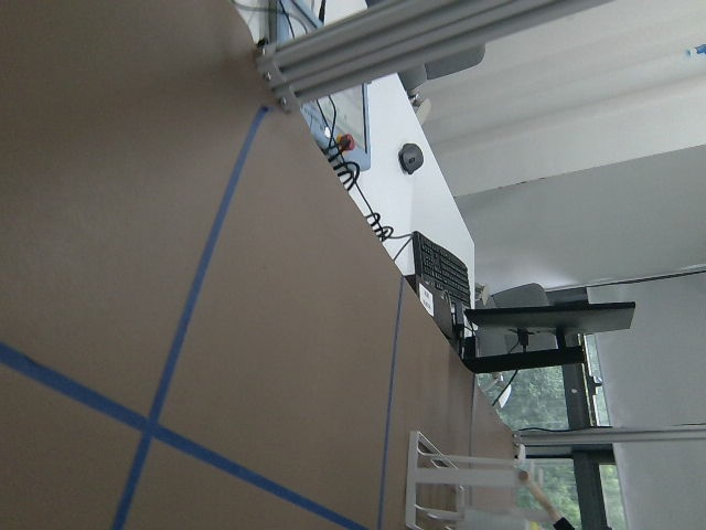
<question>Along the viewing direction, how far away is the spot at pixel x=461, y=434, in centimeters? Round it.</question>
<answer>102 centimeters</answer>
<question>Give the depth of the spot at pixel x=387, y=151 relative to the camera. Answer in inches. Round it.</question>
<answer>47 inches</answer>
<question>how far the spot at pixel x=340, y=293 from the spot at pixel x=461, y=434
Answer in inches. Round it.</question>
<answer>21 inches</answer>
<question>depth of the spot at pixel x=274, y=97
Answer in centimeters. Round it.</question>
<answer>58 centimeters</answer>
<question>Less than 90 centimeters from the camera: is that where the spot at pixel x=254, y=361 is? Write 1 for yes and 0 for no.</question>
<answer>1</answer>
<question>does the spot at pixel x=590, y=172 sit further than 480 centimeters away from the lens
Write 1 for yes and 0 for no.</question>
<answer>0</answer>
